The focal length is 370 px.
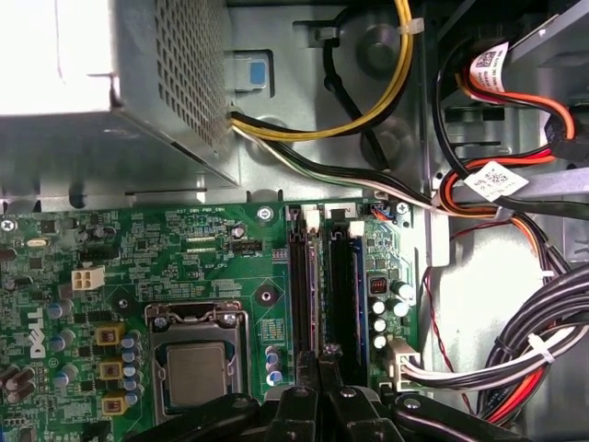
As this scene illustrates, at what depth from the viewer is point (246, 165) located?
0.201m

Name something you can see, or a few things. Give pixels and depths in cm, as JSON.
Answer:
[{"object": "CPU socket", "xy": [195, 364], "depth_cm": 18.8}]

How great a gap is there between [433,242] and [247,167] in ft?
0.366

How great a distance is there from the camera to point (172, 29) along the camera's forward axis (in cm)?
8.0

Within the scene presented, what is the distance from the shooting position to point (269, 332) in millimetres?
194

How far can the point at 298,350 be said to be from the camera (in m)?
0.190

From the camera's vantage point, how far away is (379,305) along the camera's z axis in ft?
0.608

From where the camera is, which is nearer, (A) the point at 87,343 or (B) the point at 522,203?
(B) the point at 522,203

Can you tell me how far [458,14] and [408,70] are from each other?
0.066m

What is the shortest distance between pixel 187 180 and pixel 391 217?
0.343ft

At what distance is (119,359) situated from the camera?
187mm

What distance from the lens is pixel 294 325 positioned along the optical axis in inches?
7.55

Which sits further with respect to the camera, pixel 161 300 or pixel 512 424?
pixel 161 300

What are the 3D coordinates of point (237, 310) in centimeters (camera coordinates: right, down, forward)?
(-2.9, 4.4, 19.2)

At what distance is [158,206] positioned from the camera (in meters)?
0.192

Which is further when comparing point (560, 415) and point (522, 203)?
point (560, 415)

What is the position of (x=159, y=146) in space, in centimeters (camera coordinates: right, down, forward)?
(-2.8, -1.7, 7.7)

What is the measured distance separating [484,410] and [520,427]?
96mm
